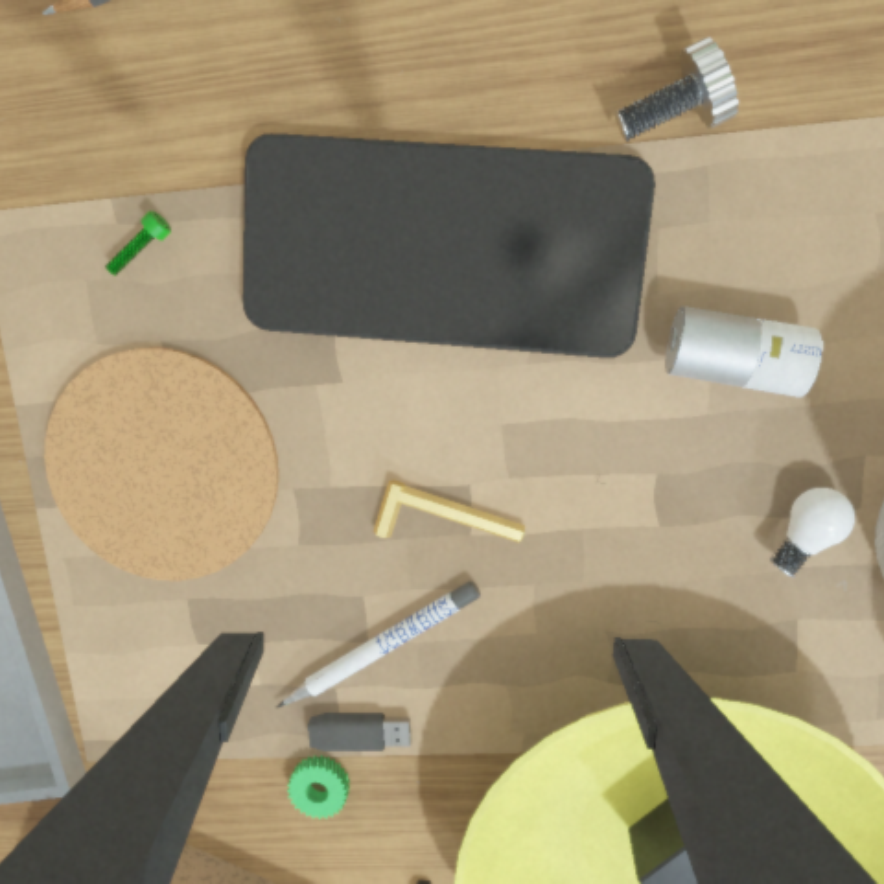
Q1. How far does the battery sit to either side of the jaws?
A) right 10.9 cm B) left 10.9 cm
A1. A

Q2. How far does the USB stick sit to either side of the jaws?
A) left 3.7 cm B) right 3.7 cm
A2. A

Q3. How far does the bulb sit to either side of the jaws?
A) right 14.2 cm B) left 14.2 cm
A3. A

Q4. How far does the coaster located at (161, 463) sit to either side of the jaws?
A) right 12.0 cm B) left 12.0 cm
A4. B

